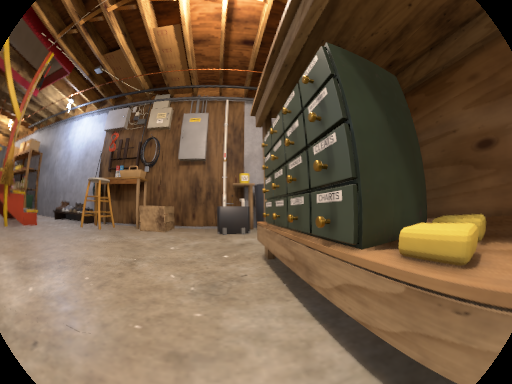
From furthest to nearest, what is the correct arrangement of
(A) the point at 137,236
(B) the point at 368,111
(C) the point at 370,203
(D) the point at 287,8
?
(A) the point at 137,236 → (D) the point at 287,8 → (B) the point at 368,111 → (C) the point at 370,203

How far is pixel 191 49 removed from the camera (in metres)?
1.555

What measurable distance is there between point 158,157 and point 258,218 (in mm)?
1659

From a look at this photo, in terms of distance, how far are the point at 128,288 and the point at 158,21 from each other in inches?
95.19

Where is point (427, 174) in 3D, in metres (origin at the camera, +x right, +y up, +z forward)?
(0.696, 0.071, 0.470)

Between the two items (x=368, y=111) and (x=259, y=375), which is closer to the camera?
(x=259, y=375)

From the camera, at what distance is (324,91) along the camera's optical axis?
309 mm

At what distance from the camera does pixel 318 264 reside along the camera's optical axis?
315mm

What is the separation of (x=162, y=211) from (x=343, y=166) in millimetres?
1985

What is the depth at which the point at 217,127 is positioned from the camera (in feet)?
8.145

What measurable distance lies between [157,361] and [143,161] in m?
2.666

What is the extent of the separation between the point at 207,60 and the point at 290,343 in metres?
2.803

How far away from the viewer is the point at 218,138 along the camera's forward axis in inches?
97.22

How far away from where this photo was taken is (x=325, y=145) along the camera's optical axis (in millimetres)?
328

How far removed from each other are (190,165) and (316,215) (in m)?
2.297

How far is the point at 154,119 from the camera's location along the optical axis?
7.292ft

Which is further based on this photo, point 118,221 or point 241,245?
point 118,221

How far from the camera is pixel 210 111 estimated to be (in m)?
2.487

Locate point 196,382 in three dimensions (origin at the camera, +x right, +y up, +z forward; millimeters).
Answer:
(-90, -289, 141)

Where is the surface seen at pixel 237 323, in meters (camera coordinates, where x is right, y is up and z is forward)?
(-0.043, -0.306, 0.329)

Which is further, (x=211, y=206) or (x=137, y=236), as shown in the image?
(x=211, y=206)

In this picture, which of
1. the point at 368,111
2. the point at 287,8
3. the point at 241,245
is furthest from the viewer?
the point at 241,245

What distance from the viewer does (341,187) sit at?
28.2 centimetres
